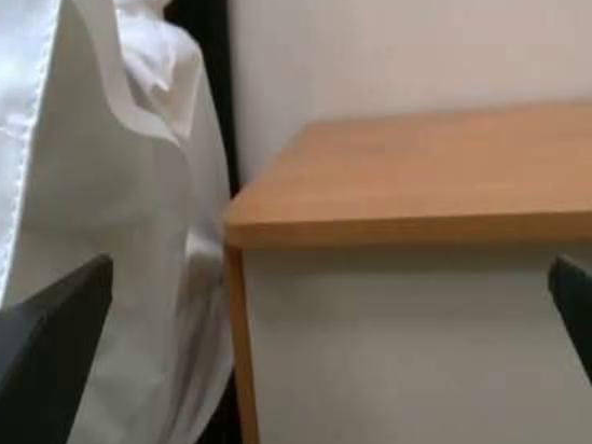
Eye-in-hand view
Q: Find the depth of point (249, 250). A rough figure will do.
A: About 35 cm.
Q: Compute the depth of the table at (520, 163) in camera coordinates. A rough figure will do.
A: Close to 39 cm.
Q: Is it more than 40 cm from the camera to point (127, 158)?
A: no
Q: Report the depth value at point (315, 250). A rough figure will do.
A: Estimated at 34 cm.
